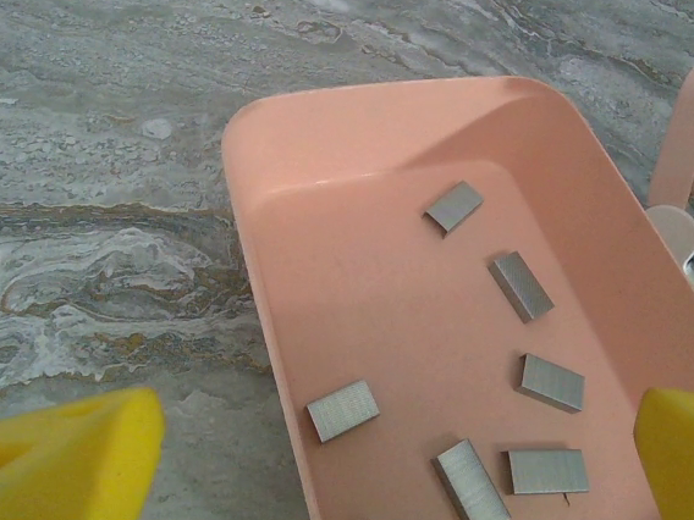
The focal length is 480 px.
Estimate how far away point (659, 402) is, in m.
0.085
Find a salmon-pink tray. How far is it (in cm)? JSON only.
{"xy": [362, 138], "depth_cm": 17.6}
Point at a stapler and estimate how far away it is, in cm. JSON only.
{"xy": [673, 233], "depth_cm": 19.3}
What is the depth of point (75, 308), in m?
0.146
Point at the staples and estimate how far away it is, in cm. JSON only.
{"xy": [523, 286], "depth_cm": 18.3}
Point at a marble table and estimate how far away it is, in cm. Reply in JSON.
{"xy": [117, 126], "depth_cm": 18.1}
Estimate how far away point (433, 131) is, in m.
0.188
